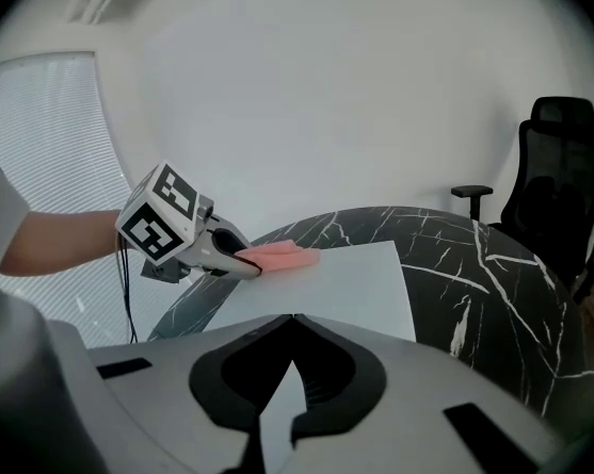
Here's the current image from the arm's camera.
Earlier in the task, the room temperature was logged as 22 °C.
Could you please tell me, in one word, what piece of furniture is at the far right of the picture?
Chair
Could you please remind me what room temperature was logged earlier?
The room temperature was logged as 22 °C.
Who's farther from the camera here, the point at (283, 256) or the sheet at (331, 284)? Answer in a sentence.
Comparing how far the point at (283, 256) and the sheet at (331, 284) are from the camera, the farther is the point at (283, 256).
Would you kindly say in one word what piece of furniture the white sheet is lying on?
Table
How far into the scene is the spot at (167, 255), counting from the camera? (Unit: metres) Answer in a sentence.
The spot at (167, 255) lies at roughly 0.140m from the camera.
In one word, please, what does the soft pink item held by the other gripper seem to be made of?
Fabric
